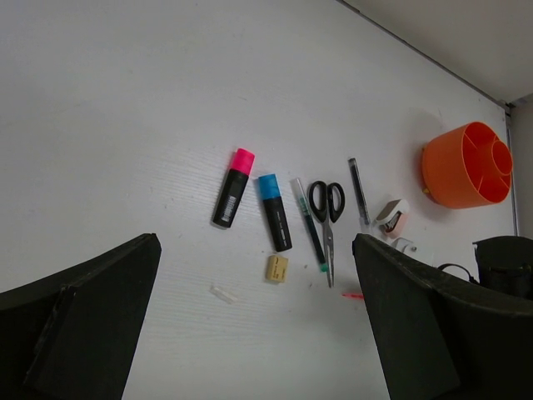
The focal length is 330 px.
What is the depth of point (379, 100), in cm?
59.9
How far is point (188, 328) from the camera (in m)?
0.370
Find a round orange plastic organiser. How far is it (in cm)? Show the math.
Pixel: (467, 162)
Opposite edges: (461, 127), (473, 206)
Apparent size = sqrt((473 - 461)**2 + (206 - 127)**2) = 80 px
True size ~ 13.7 cm
Depth = focal length * true size / apparent size = 330 * 13.7 / 80 = 56.5 cm
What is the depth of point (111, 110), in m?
0.371
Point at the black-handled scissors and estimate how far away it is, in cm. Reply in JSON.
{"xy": [326, 212], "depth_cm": 48.6}
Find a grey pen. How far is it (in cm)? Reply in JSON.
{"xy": [361, 204], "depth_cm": 52.7}
